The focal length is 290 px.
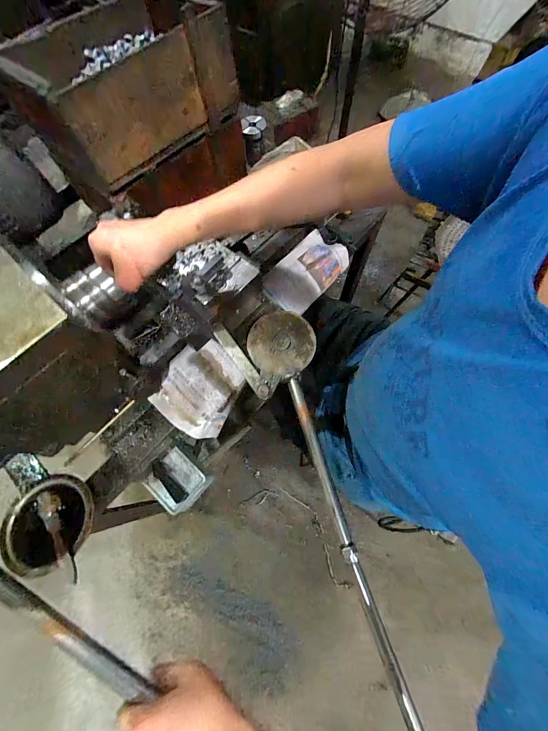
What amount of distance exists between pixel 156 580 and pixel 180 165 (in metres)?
1.309

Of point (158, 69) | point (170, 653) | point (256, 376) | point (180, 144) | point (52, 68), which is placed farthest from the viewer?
point (170, 653)

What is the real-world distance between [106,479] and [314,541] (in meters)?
0.883

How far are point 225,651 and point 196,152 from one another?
1.489m

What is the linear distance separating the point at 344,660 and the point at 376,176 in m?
1.363

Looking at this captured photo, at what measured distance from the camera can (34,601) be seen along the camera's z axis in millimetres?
301

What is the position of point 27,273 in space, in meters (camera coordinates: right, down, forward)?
(-0.279, -0.105, 0.325)

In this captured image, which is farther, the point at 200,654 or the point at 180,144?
the point at 200,654

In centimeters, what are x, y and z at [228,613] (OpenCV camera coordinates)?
(-16.3, 87.9, 108.4)

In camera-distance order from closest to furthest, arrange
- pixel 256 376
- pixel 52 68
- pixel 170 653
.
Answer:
pixel 256 376 → pixel 52 68 → pixel 170 653

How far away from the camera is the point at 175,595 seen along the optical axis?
1.093 meters

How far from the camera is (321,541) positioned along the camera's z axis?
1127 mm

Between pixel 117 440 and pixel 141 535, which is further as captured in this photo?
pixel 141 535

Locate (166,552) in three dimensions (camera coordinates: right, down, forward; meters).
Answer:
(-0.407, 0.700, 1.136)

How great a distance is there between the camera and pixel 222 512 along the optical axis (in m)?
1.236

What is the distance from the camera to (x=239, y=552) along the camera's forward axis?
1149 millimetres

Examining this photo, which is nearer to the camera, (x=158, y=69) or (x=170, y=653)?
(x=158, y=69)

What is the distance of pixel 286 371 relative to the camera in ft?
1.350

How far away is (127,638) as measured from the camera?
1021 mm

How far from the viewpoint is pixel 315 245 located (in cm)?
66.7

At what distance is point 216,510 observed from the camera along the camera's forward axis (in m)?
1.239

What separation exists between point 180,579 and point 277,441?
60.2 centimetres

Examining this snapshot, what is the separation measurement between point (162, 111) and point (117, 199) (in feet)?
0.587
